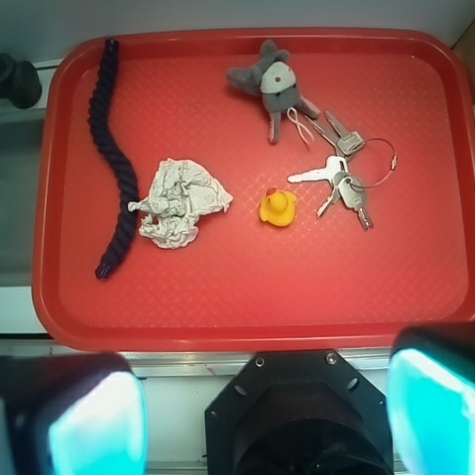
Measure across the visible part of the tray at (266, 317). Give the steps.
Real size ≈ 29.0 cm
Edges: (255, 28), (266, 350)
Size in pixels = sqrt((266 - 255)^2 + (350 - 28)^2) = 322 px
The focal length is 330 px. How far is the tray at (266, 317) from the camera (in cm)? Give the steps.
Distance from the camera = focal length * real size / size in pixels = 330 * 29.0 / 322 = 29.7 cm
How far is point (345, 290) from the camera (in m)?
0.283
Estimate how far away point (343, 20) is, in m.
0.293
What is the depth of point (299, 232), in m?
0.287
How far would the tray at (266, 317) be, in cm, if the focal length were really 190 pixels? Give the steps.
Distance from the camera = focal length * real size / size in pixels = 190 * 29.0 / 322 = 17.1 cm
